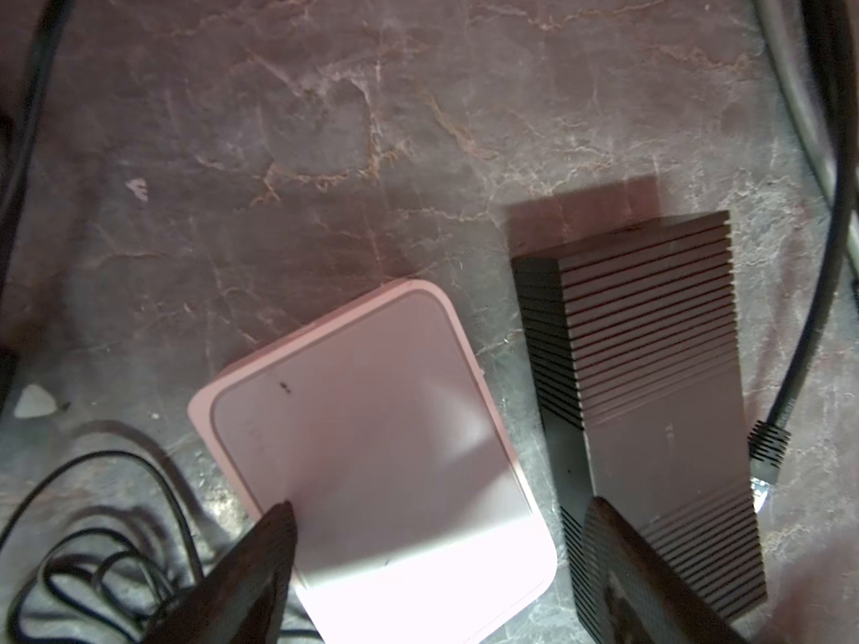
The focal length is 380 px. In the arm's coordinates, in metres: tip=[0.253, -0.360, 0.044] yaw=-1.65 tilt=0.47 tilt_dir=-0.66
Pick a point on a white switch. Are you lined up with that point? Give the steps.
White switch: at (371, 437)
Where the gripper would land: (421, 491)
Error right in the picture ≈ -0.013 m
Error up in the picture ≈ 0.017 m
Picture right, in the arm's axes = (cos(yaw), sin(yaw)) = (cos(-1.65), sin(-1.65)) = (-0.079, -0.997)
Picture up, in the arm's axes = (-sin(yaw), cos(yaw)) = (0.997, -0.079)
Move = error right × picture right + error up × picture up = -0.013 × (-0.079, -0.997) + 0.017 × (0.997, -0.079) = (0.018, 0.012) m
Target = tip + move = (0.253, -0.360) + (0.018, 0.012) = (0.271, -0.348) m
Distance to move = √(0.018² + 0.012²) = 0.022 m
Lined up (within 0.02 m)? 0.022 ≥ 0.02, so no
